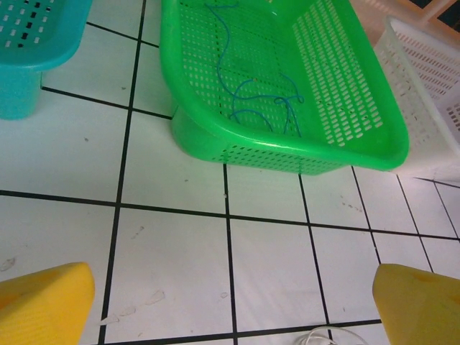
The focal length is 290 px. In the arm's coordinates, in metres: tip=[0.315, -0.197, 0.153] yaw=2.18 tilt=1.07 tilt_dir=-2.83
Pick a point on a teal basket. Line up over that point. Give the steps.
Teal basket: pixel (24, 52)
Where the gripper would land: (137, 311)
Offset right in the image ≈ -0.094 m
Offset up in the image ≈ 0.103 m
Image right, in the arm's axes = (cos(yaw), sin(yaw)) = (cos(2.18), sin(2.18)) = (-0.572, 0.820)
Image up, in the arm's axes = (-sin(yaw), cos(yaw)) = (-0.820, -0.572)
Move = offset right × image right + offset up × image up = -0.094 × (-0.572, 0.820) + 0.103 × (-0.820, -0.572) = (-0.031, -0.136) m
Goal = tip + move = (0.315, -0.197) + (-0.031, -0.136) = (0.284, -0.333) m
Length of the move = √((-0.031)² + (-0.136)²) = 0.139 m
Lined up to begin with (within 0.02 m)? 0.139 ≥ 0.02, so no
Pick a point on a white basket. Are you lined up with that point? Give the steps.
White basket: pixel (425, 113)
Where the gripper would land: (137, 311)
Offset right in the image ≈ 0.298 m
Offset up in the image ≈ 0.228 m
Image right, in the arm's axes = (cos(yaw), sin(yaw)) = (cos(2.18), sin(2.18)) = (-0.572, 0.820)
Image up, in the arm's axes = (-sin(yaw), cos(yaw)) = (-0.820, -0.572)
Move = offset right × image right + offset up × image up = 0.298 × (-0.572, 0.820) + 0.228 × (-0.820, -0.572) = (-0.357, 0.114) m
Goal = tip + move = (0.315, -0.197) + (-0.357, 0.114) = (-0.042, -0.083) m
Length of the move = √((-0.357)² + 0.114²) = 0.375 m
Lined up (within 0.02 m)? 0.375 ≥ 0.02, so no
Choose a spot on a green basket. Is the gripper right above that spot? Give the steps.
Green basket: pixel (302, 52)
Where the gripper would land: (137, 311)
Offset right in the image ≈ 0.182 m
Offset up in the image ≈ 0.361 m
Image right, in the arm's axes = (cos(yaw), sin(yaw)) = (cos(2.18), sin(2.18)) = (-0.572, 0.820)
Image up, in the arm's axes = (-sin(yaw), cos(yaw)) = (-0.820, -0.572)
Move = offset right × image right + offset up × image up = 0.182 × (-0.572, 0.820) + 0.361 × (-0.820, -0.572) = (-0.400, -0.057) m
Goal = tip + move = (0.315, -0.197) + (-0.400, -0.057) = (-0.085, -0.254) m
Length of the move = √((-0.400)² + (-0.057)²) = 0.404 m
Lined up (within 0.02 m)? 0.404 ≥ 0.02, so no
